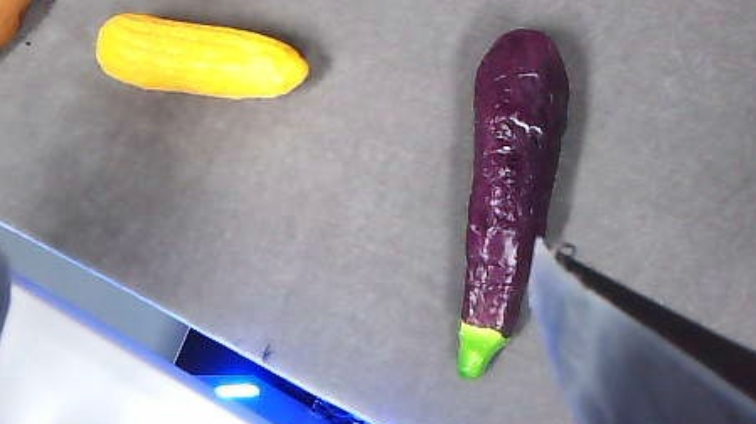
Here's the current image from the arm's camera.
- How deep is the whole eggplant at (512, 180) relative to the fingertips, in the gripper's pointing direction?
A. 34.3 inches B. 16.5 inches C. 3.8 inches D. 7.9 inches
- D.
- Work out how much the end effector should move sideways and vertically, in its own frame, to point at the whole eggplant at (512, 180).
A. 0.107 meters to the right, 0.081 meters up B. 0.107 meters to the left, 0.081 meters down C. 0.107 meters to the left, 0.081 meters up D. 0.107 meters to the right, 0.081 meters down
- D.
